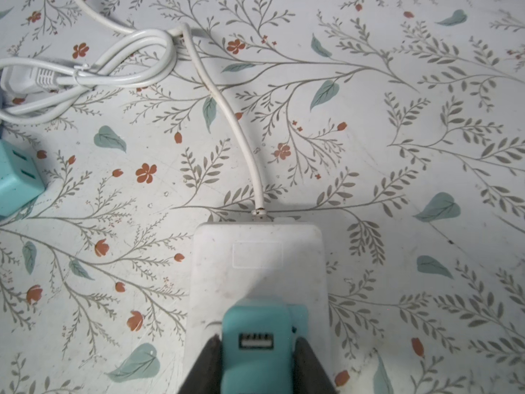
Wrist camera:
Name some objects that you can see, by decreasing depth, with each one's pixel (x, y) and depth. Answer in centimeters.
white power plug: [16, 80]; 20.3 cm
white power strip: [232, 263]; 14.0 cm

